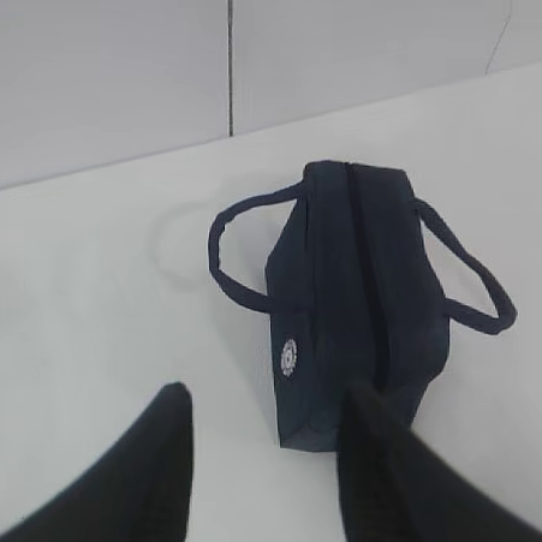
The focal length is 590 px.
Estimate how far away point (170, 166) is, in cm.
79.1
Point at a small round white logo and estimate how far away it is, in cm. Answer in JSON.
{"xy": [290, 356], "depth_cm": 53.6}
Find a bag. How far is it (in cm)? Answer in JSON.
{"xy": [357, 302], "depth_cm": 46.9}
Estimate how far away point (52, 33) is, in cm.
62.2
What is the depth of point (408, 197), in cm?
52.8
